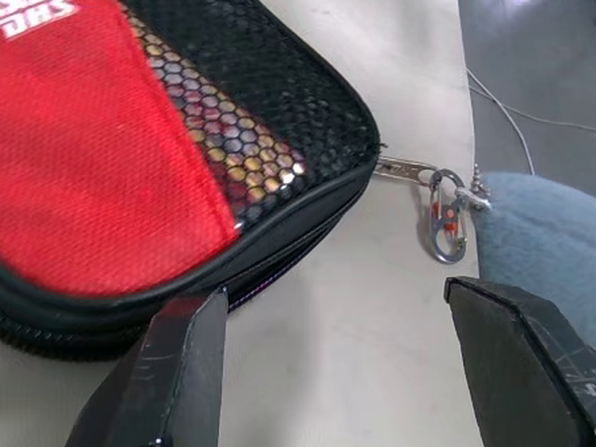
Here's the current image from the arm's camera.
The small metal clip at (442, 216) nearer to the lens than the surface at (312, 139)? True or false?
False.

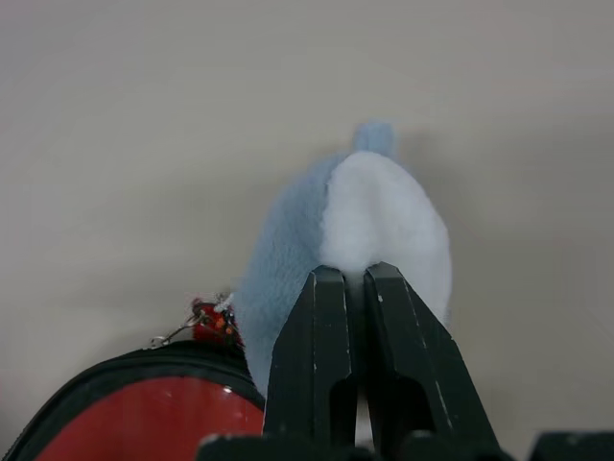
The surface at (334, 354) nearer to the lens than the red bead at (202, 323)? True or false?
True.

